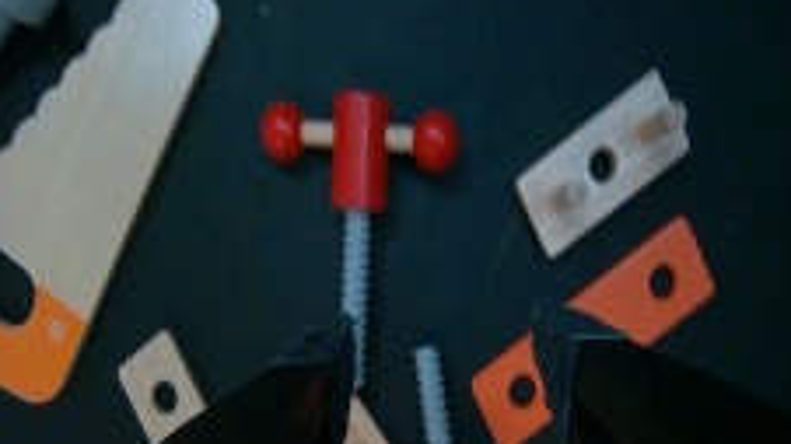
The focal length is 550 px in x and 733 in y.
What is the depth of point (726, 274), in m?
0.240
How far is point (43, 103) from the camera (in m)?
0.244
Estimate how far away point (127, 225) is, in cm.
24.5
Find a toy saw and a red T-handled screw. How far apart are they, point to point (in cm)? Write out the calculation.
Toy saw: at (92, 138), depth ≈ 24.4 cm
Red T-handled screw: at (355, 145), depth ≈ 22.7 cm
Gap across the image ≈ 12.0 cm
Depth gap = 24.4 - 22.7 = 1.7 cm
Straight-line distance = √(gap across the image² + depth gap²) = √(12.0² + 1.7²) = 12.1 cm
